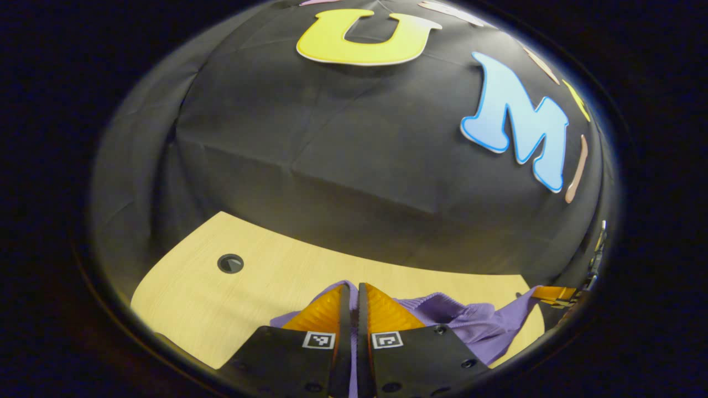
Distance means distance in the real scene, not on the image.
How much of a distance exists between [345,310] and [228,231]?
38.3cm

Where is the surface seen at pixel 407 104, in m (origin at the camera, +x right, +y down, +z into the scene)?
(0.096, -0.199, 0.263)

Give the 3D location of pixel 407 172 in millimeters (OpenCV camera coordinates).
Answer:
(98, -62, 309)

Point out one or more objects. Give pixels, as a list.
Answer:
- purple shirt (464, 320)
- wooden table (193, 299)

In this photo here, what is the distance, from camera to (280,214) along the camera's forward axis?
383 millimetres

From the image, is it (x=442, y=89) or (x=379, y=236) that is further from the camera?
(x=379, y=236)

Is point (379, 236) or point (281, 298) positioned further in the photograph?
point (379, 236)

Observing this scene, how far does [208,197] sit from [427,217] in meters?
0.601

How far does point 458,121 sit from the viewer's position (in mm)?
254

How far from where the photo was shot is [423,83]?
0.794 feet

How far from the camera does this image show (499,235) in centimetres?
35.3

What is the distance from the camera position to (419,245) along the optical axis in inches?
14.97

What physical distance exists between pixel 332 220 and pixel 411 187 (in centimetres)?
17.9

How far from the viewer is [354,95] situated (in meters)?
0.273

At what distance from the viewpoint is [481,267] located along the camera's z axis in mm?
414

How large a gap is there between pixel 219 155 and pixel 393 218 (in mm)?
466

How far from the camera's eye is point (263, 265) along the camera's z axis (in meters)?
0.299

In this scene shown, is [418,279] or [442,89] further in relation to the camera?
[418,279]
